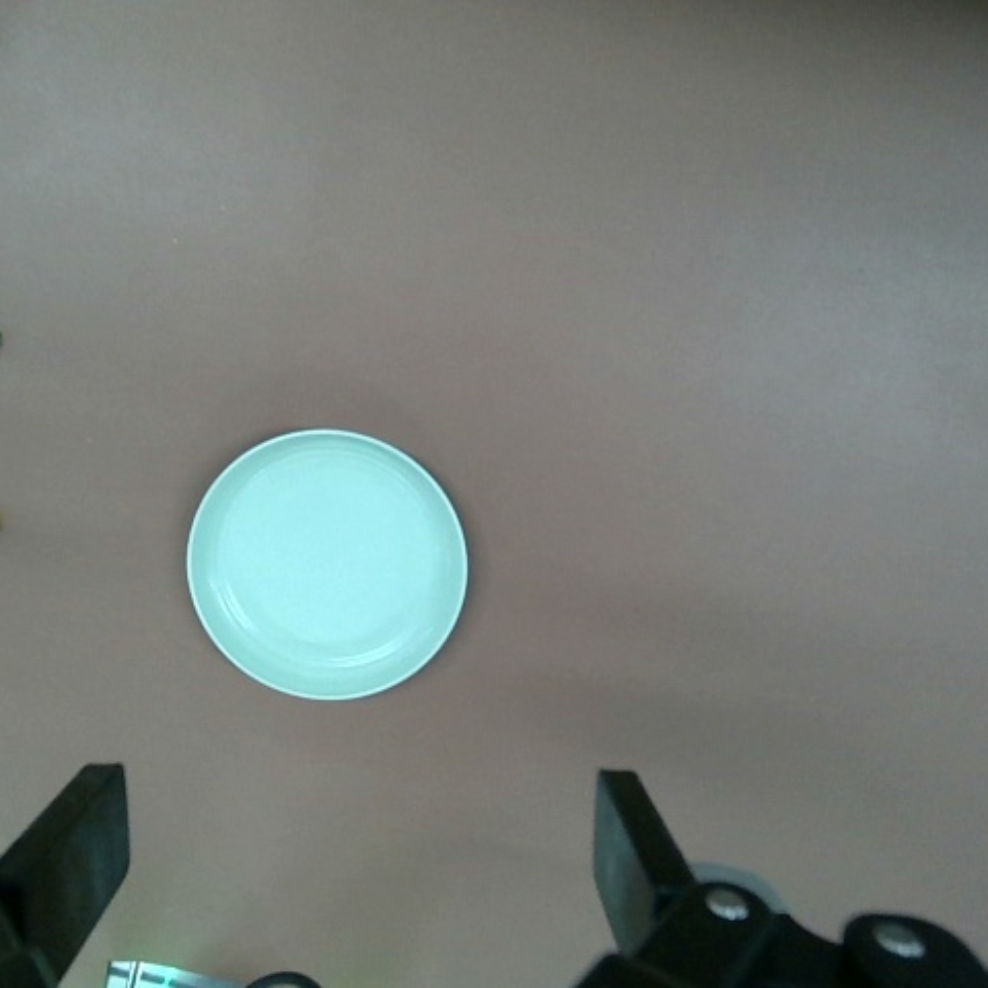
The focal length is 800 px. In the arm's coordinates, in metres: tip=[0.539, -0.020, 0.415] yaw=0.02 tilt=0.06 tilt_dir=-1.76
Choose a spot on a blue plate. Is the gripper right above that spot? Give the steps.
Blue plate: at (326, 546)
Where the gripper would land: (406, 483)
Error right in the picture ≈ -0.060 m
Error up in the picture ≈ -0.048 m
Picture right, in the arm's axes = (cos(yaw), sin(yaw)) = (cos(0.02), sin(0.02)) = (1.000, 0.020)
Picture up, in the arm's axes = (-sin(yaw), cos(yaw)) = (-0.020, 1.000)
Move = error right × picture right + error up × picture up = -0.060 × (1.000, 0.020) + (-0.048) × (-0.020, 1.000) = (-0.059, -0.049) m
Goal = tip + move = (0.539, -0.020) + (-0.059, -0.049) = (0.480, -0.069) m
Length of the move = √((-0.059)² + (-0.049)²) = 0.077 m
Lined up (within 0.02 m)? 0.077 ≥ 0.02, so no
